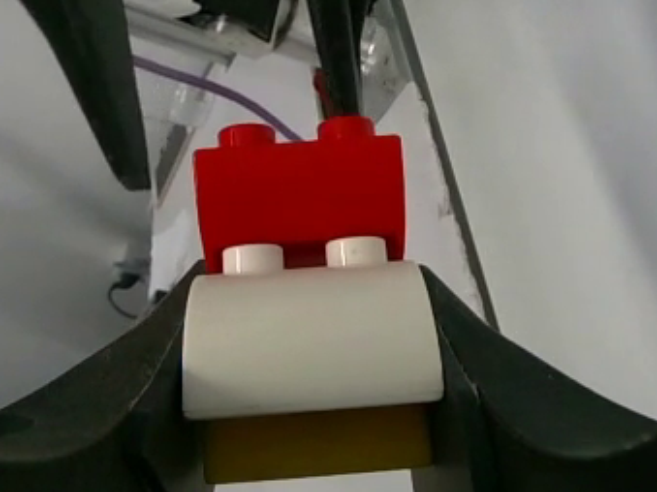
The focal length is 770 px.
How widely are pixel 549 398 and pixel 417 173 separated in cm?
45.9

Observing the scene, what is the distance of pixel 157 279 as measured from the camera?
1037mm

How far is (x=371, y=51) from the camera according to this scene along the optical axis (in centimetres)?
61.2

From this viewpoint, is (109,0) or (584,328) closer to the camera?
(109,0)

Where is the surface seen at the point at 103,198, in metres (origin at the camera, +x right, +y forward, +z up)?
(-0.391, 1.324, 0.084)

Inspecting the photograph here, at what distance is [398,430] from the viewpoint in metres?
0.109

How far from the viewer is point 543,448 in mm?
62

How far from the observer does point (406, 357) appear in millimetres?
103

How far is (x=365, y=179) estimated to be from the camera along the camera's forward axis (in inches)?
4.64

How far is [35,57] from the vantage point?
1.064m

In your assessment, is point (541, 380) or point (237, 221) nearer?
point (541, 380)

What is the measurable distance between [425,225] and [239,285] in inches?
16.20

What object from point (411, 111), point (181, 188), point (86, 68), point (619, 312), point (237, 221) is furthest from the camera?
point (181, 188)

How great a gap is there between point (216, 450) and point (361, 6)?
12.2 cm

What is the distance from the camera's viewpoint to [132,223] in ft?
4.558

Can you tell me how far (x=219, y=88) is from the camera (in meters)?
0.972

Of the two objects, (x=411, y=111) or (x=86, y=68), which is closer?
(x=86, y=68)

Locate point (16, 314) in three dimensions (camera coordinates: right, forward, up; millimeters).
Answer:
(-619, 1527, -134)

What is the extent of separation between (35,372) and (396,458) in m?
1.730

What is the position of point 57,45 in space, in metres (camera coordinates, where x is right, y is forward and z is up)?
(-0.063, 0.173, 0.047)

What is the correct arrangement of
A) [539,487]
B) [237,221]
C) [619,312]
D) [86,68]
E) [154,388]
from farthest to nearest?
1. [619,312]
2. [86,68]
3. [237,221]
4. [154,388]
5. [539,487]

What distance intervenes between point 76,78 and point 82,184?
117.0cm

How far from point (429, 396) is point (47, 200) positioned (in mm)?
1299
